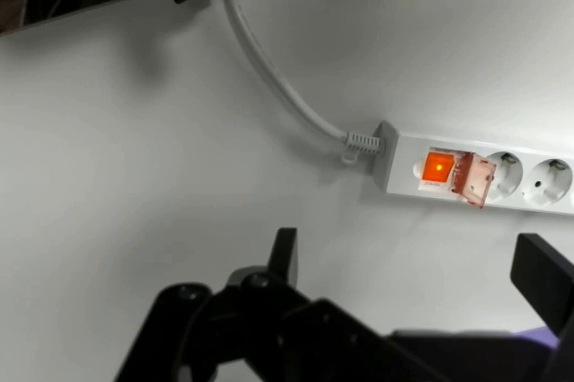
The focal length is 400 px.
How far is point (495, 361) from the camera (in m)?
0.087
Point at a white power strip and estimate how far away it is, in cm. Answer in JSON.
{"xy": [545, 182], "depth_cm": 32.2}
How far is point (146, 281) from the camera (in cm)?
34.7
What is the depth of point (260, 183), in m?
0.323
